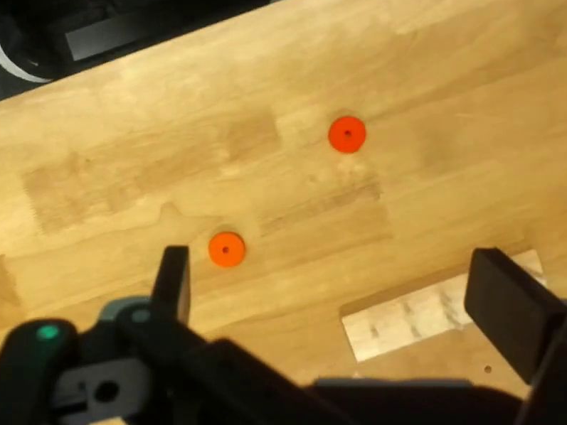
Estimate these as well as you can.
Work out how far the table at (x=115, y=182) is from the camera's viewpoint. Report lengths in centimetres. 53 cm
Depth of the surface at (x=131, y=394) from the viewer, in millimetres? 113 mm
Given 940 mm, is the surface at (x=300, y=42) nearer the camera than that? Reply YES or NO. YES
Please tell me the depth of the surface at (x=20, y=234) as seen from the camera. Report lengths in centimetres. 53 cm
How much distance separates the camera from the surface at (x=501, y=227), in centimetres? 58 cm
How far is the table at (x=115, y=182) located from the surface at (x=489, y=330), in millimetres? 448 mm
